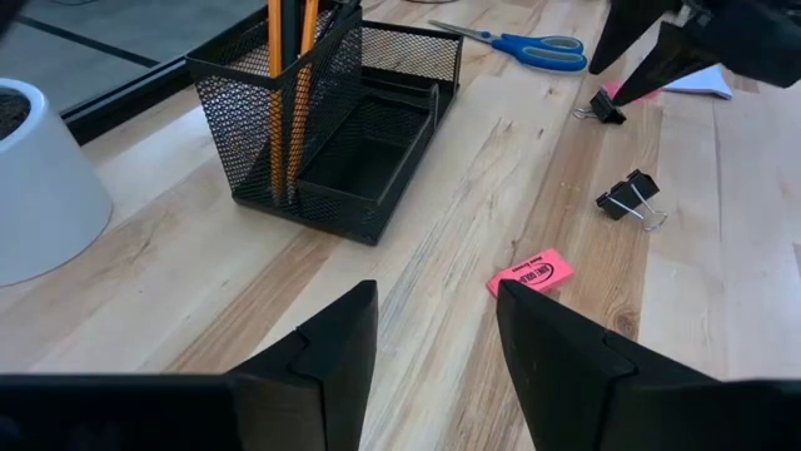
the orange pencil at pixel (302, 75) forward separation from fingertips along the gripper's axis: 13.4 cm
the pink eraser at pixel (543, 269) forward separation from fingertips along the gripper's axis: 11.9 cm
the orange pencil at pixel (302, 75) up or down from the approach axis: up
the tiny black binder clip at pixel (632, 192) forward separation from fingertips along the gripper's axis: 16.1 cm
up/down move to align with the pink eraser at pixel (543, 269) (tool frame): down 4.8 cm
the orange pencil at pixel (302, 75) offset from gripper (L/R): left 6.4 cm
